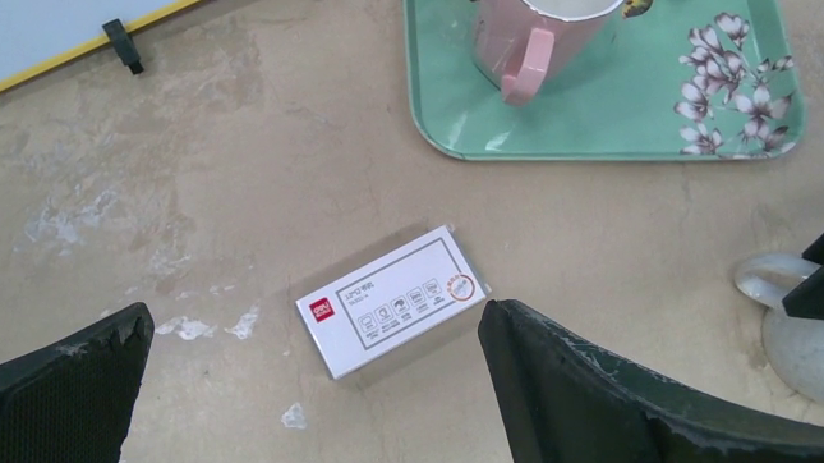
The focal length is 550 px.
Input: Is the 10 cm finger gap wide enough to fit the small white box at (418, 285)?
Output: Yes
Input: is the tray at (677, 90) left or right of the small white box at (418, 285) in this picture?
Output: Right
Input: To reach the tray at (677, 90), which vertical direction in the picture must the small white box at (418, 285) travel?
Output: Up
